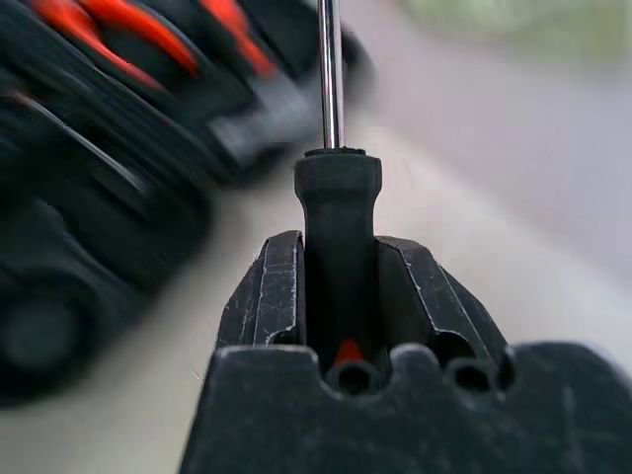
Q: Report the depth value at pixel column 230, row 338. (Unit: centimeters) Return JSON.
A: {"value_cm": 6.2}
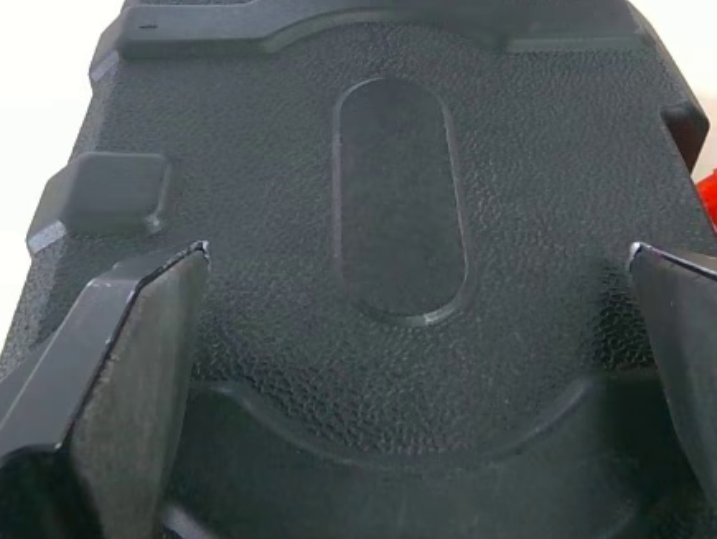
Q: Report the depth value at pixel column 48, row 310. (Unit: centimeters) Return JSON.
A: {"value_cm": 9.9}
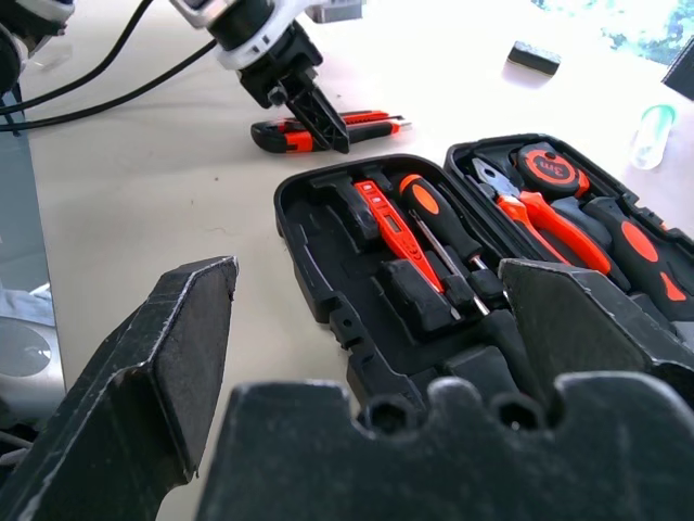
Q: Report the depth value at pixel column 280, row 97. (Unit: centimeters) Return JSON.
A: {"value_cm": 32.4}
